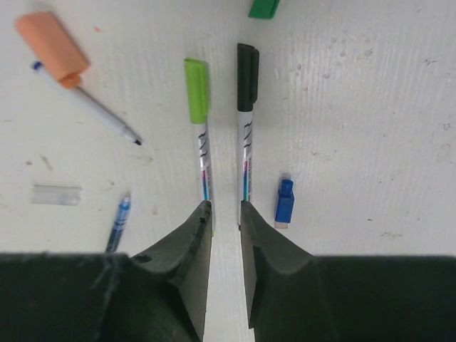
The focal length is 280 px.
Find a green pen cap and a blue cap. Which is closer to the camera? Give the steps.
Green pen cap: at (195, 68), depth ≈ 17.5 cm
Blue cap: at (286, 199), depth ≈ 20.7 cm
Depths: 17.5 < 20.7
Closer to the camera: green pen cap
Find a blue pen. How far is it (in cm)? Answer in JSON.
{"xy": [124, 206], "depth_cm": 23.2}
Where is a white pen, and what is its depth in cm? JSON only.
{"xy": [76, 94], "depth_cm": 19.4}
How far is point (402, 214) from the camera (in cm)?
21.7
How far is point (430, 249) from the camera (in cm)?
22.9
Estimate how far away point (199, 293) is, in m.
0.094
